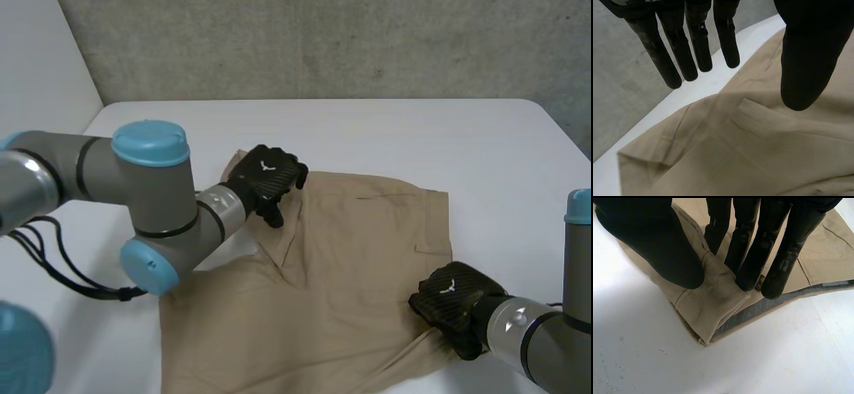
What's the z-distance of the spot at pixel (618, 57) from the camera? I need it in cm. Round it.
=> 50 cm
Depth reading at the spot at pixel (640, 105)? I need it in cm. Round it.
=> 53 cm
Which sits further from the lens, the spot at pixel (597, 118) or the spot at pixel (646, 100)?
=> the spot at pixel (646, 100)
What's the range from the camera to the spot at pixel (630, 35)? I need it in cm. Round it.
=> 52 cm
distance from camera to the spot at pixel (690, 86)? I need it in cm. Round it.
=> 55 cm
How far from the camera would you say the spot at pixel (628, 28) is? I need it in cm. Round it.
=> 52 cm
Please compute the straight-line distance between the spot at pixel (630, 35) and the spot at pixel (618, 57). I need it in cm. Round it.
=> 9 cm
